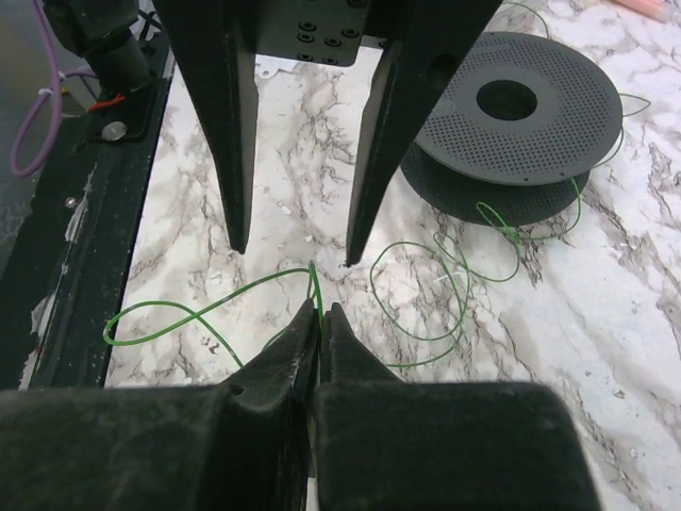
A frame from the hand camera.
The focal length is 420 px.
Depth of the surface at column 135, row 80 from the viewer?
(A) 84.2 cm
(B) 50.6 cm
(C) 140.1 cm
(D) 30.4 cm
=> B
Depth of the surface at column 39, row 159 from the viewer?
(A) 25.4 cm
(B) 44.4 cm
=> B
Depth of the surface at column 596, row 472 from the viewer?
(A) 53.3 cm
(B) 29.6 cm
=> B
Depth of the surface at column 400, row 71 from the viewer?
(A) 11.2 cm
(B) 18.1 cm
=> A
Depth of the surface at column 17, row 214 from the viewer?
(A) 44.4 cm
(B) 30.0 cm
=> A
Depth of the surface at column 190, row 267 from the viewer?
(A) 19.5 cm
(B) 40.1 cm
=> B
